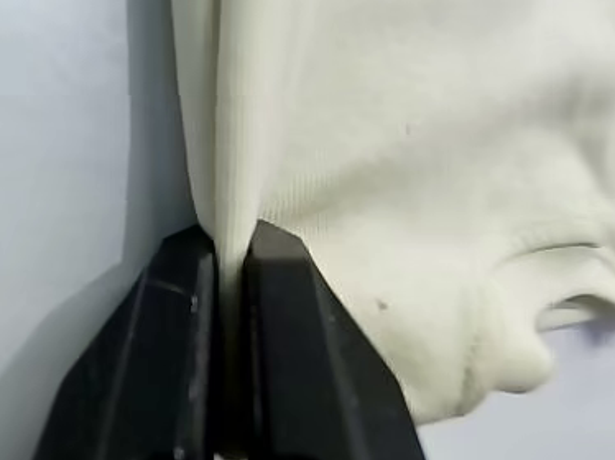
Quick one: depth of the spot at <319, 171>? (Unit: m)
0.10 m
Quick one: depth of the spot at <324, 17>? (Unit: m)
0.09 m
Quick one: depth of the spot at <443, 258>? (Unit: m)
0.13 m
Quick one: depth of the spot at <451, 199>? (Unit: m)
0.13 m
